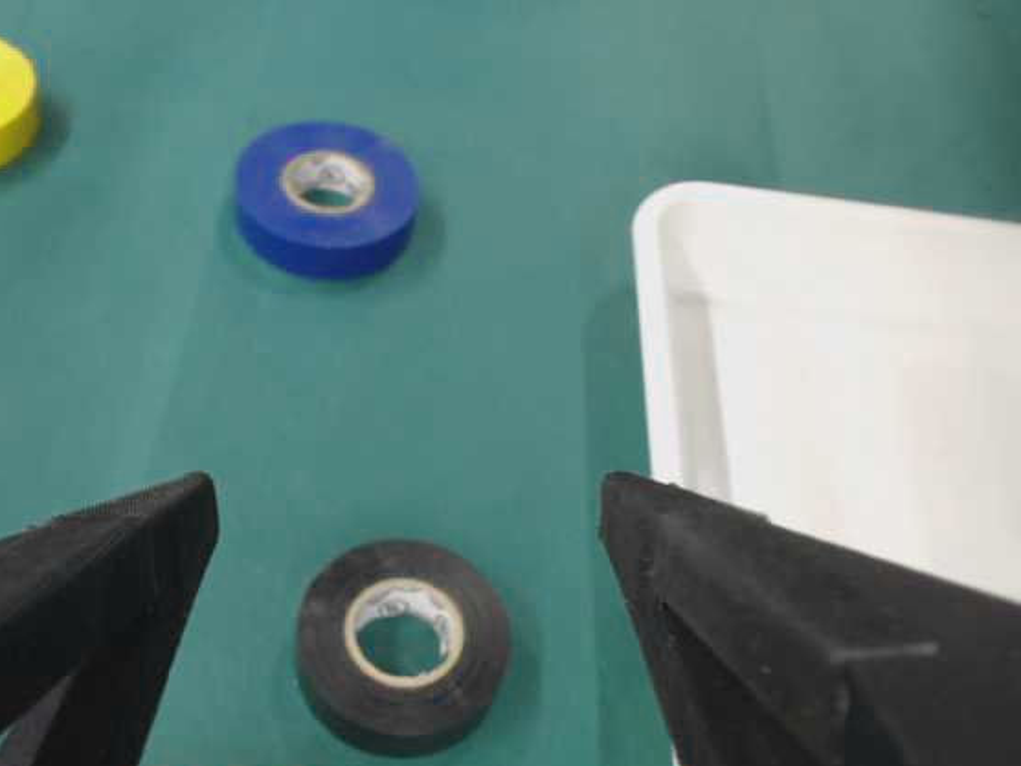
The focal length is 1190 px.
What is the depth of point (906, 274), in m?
0.48
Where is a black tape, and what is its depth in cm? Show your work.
Position in the image: (379, 717)
Edge pixels: (403, 540), (403, 754)
Size in pixels = 754 - 540 = 214 px
Real size ≈ 6.7 cm
Distance from the camera = focal length * real size / size in pixels = 1190 * 6.7 / 214 = 37.3 cm
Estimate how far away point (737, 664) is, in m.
0.11
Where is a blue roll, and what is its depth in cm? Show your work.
Position in the image: (329, 193)
Edge pixels: (237, 200), (417, 200)
Size in pixels = 417 - 237 = 180 px
Real size ≈ 7.0 cm
Distance from the camera = focal length * real size / size in pixels = 1190 * 7.0 / 180 = 46.3 cm
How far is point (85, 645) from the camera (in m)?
0.11
